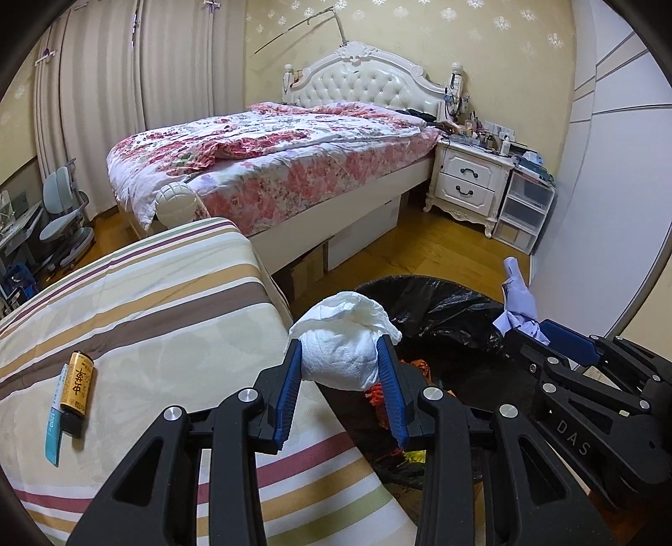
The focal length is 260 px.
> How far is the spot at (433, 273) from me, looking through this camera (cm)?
124.4 cm
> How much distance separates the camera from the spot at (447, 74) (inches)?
54.0 in
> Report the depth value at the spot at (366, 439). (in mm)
248 mm
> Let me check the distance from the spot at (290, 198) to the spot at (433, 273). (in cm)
83.3 cm
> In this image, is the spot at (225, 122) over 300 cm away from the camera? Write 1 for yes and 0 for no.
0
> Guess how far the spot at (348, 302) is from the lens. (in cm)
12.1 cm
